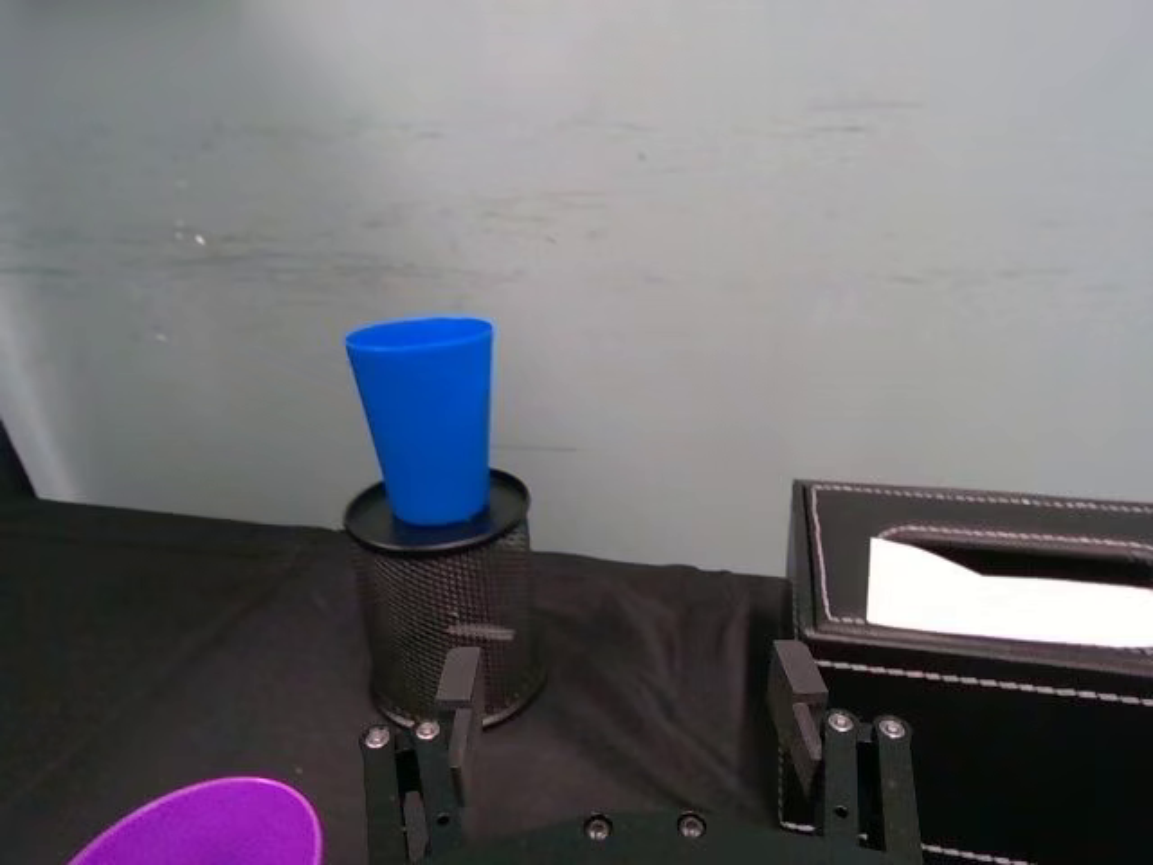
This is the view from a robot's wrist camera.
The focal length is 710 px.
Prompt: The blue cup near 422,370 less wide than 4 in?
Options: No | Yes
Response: Yes

